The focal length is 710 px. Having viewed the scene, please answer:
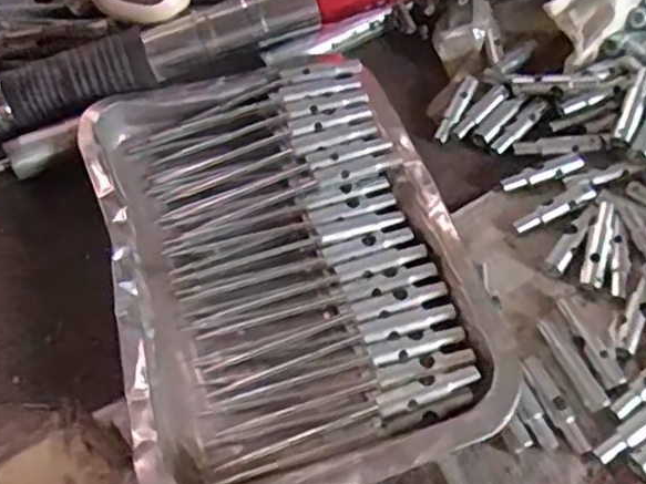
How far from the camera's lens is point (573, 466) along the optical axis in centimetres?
35.4

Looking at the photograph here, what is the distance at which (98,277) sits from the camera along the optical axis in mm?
404

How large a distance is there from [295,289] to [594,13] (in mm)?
257

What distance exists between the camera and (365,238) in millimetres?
393

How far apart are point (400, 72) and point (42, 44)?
0.241 m

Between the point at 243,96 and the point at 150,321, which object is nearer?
the point at 150,321

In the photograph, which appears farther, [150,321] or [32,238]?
[32,238]

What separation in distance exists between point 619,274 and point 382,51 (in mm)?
217

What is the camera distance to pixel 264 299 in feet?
1.268

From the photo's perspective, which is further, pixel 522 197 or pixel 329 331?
pixel 522 197

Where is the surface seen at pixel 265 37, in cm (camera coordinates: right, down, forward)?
(-3.7, -13.3, 45.5)

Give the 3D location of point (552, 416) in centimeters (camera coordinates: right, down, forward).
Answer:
(11.2, 8.6, 36.0)

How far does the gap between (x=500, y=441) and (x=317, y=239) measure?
13.8cm

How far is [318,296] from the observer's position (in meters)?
0.386

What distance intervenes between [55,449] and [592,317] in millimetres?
286

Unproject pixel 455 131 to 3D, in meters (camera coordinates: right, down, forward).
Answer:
(0.083, -0.070, 0.447)

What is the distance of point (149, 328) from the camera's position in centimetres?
36.7

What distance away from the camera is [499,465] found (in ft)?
1.164

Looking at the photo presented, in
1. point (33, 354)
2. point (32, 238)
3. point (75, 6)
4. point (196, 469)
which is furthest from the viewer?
point (75, 6)

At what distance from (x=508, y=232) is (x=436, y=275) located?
0.205 feet

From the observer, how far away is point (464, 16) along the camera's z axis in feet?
1.552

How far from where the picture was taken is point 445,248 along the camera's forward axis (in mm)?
386

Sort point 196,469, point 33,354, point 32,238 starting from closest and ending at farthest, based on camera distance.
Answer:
point 196,469, point 33,354, point 32,238
